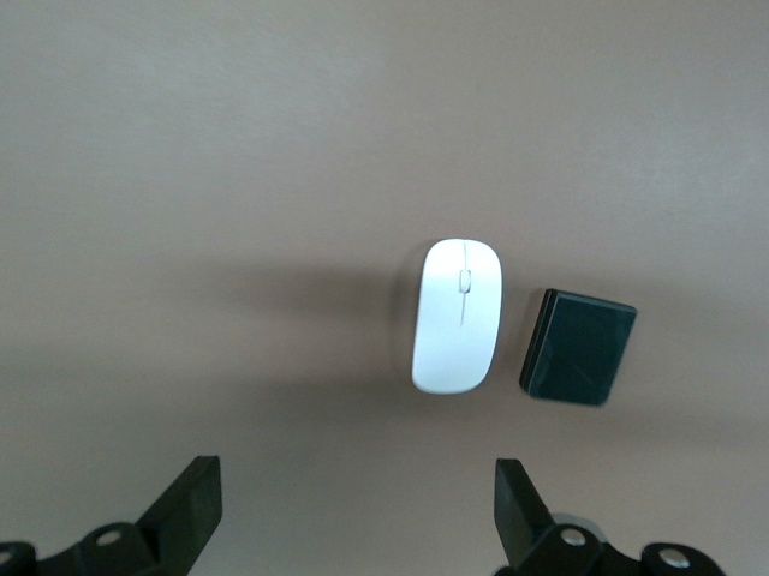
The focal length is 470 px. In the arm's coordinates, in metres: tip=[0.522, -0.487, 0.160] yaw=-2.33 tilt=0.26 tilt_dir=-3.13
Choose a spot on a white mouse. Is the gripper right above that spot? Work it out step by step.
White mouse: at (460, 293)
Where the gripper would land: (327, 318)
Gap right in the picture ≈ 0.090 m
Gap up in the picture ≈ 0.017 m
Picture right, in the arm's axes = (cos(yaw), sin(yaw)) = (cos(-2.33), sin(-2.33)) = (-0.688, -0.725)
Picture up, in the arm's axes = (-sin(yaw), cos(yaw)) = (0.725, -0.688)
Move = gap right × picture right + gap up × picture up = 0.090 × (-0.688, -0.725) + 0.017 × (0.725, -0.688) = (-0.050, -0.077) m
New position = tip + move = (0.522, -0.487) + (-0.050, -0.077) = (0.472, -0.564) m
Distance to move = √((-0.050)² + (-0.077)²) = 0.092 m
Lined up (within 0.02 m)? 0.092 ≥ 0.02, so no
